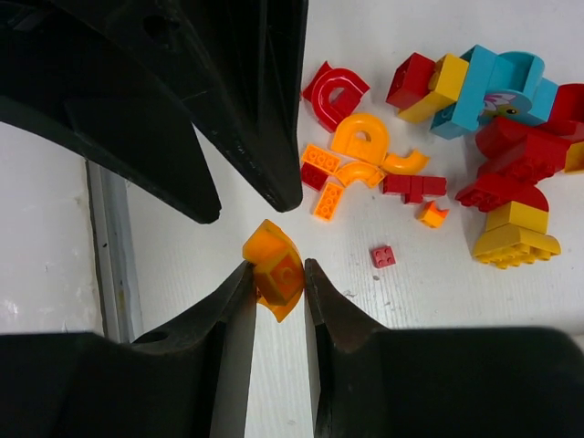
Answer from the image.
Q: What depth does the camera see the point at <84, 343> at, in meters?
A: About 0.035 meters from the camera.
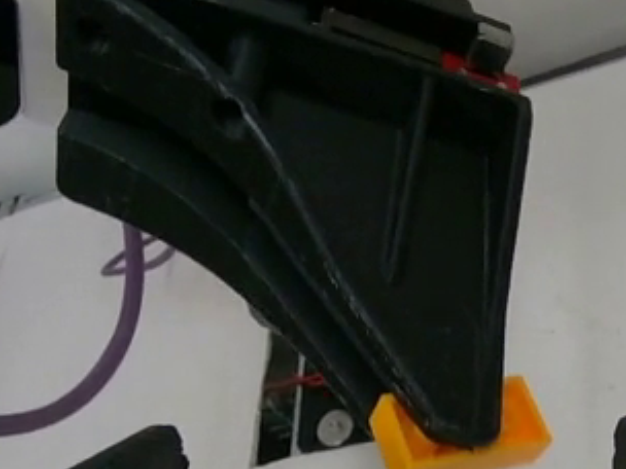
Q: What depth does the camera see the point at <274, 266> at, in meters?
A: About 0.175 meters from the camera.
